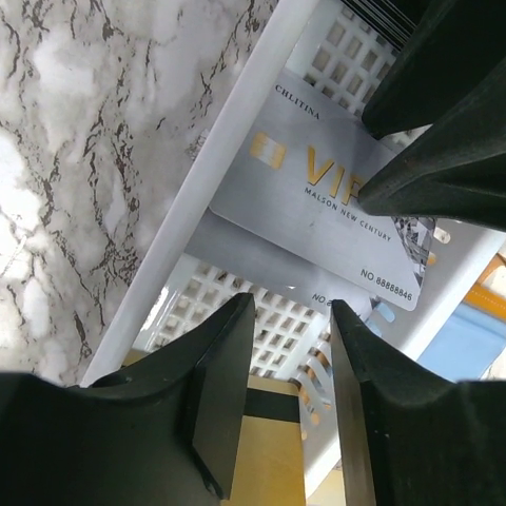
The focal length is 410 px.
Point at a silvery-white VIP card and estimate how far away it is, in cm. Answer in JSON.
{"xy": [305, 160], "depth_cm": 14.0}
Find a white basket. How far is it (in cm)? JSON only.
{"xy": [339, 57], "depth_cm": 14.3}
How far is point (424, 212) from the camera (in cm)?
13.0
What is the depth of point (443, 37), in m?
0.106
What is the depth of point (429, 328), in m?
0.158
